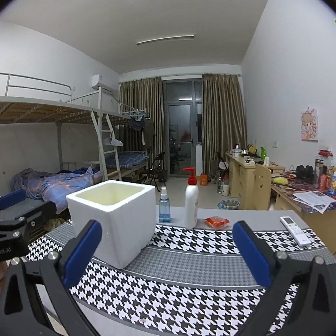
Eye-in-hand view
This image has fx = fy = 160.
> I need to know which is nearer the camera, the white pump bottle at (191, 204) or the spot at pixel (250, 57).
The white pump bottle at (191, 204) is the nearer one.
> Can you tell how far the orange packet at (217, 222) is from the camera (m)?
About 0.48 meters from the camera.
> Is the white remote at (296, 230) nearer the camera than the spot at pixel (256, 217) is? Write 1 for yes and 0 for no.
1
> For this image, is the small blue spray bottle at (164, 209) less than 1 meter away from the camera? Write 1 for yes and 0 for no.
1
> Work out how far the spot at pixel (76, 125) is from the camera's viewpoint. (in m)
I'd say 2.71 meters.
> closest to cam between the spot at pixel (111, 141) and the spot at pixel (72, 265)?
The closer one is the spot at pixel (72, 265).
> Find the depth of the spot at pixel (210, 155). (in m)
Estimated at 3.81 meters.
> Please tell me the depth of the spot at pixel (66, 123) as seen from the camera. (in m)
About 2.43 meters from the camera.
